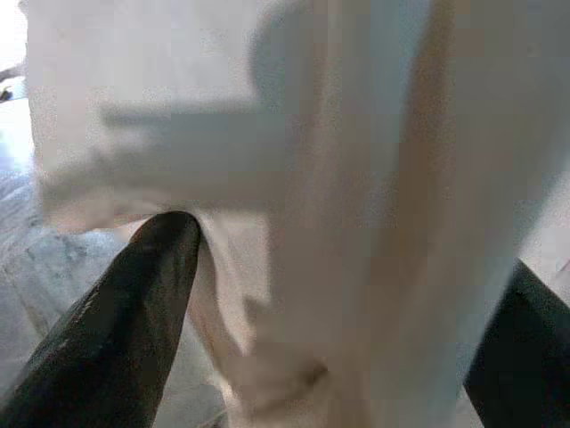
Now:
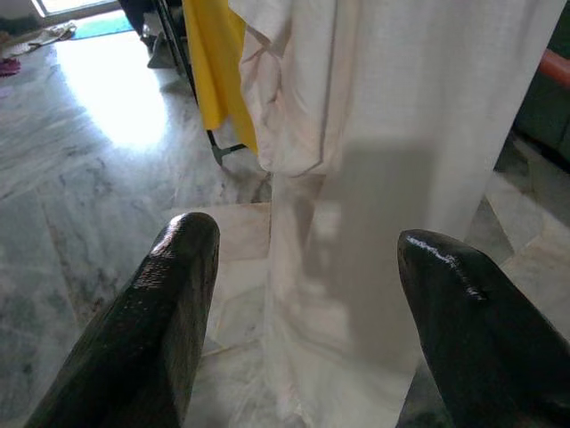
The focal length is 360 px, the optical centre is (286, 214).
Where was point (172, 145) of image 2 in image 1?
hidden
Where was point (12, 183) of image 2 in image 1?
out of view
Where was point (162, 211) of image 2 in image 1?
hidden
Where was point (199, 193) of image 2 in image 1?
hidden
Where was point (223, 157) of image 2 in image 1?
hidden
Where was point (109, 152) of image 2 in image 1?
hidden
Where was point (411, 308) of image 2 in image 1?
on the gripper
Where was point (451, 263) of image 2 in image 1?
on the gripper
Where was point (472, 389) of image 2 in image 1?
on the gripper
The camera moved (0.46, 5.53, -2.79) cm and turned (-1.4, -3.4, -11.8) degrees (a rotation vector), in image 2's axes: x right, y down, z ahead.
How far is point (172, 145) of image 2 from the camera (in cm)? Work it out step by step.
Match in image 1: hidden, so can't triangulate
Depth ~ 127.3 cm
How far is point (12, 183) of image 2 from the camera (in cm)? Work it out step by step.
Match in image 1: out of view, so can't triangulate
Depth ~ 120.7 cm
